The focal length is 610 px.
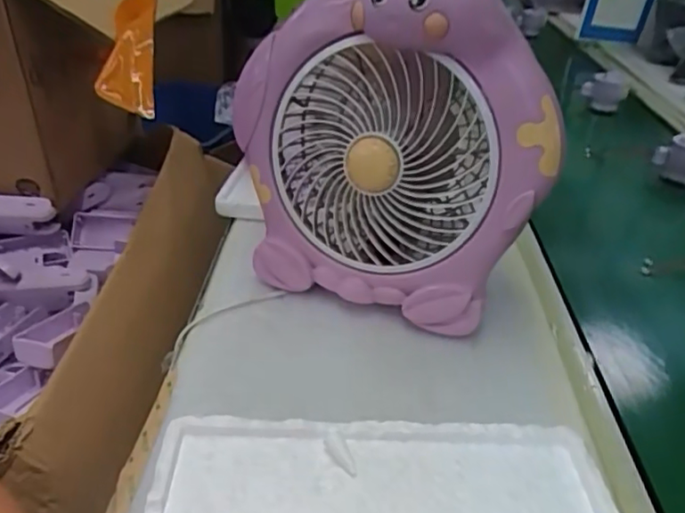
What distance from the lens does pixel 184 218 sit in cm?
73.6

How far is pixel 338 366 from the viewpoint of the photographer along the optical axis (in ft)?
1.673

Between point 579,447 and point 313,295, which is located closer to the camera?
point 579,447

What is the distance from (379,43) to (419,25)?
0.038 m

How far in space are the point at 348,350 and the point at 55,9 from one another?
1.387ft

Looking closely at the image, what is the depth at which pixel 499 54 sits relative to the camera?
43.9 cm

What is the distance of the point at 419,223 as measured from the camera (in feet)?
1.649

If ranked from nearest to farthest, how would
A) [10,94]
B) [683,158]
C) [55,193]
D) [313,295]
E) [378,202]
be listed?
1. [378,202]
2. [313,295]
3. [10,94]
4. [55,193]
5. [683,158]

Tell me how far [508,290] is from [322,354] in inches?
7.12

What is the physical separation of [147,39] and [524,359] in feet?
1.512

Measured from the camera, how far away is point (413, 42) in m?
0.457

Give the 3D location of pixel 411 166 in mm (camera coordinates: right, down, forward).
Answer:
(54, -69, 484)

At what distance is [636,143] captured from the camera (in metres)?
1.163

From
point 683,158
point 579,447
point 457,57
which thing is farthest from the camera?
point 683,158

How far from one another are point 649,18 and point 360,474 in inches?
58.62

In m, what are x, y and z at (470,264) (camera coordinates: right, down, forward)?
(0.101, 0.007, 0.487)

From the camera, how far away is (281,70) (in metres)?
0.534

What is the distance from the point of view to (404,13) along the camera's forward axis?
17.45 inches

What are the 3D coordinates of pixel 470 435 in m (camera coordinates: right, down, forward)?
(0.085, 0.120, 0.399)

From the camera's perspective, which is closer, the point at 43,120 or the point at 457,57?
the point at 457,57

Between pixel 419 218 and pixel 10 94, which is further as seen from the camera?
pixel 10 94

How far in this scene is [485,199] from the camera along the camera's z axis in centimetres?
47.3

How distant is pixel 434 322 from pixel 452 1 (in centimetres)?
24.1
